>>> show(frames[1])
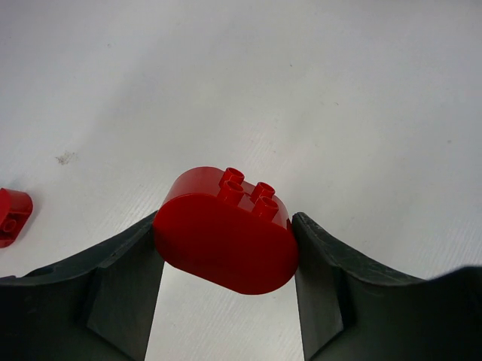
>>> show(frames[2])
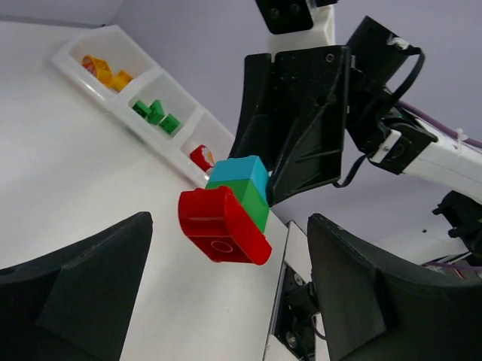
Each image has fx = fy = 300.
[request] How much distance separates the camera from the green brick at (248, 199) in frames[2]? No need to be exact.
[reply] 165 millimeters
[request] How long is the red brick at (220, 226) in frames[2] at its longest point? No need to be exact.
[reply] 51 millimeters
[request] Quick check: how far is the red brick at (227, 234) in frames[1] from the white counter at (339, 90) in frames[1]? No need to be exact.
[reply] 275 millimeters
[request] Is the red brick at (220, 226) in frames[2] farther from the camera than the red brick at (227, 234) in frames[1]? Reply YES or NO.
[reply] YES
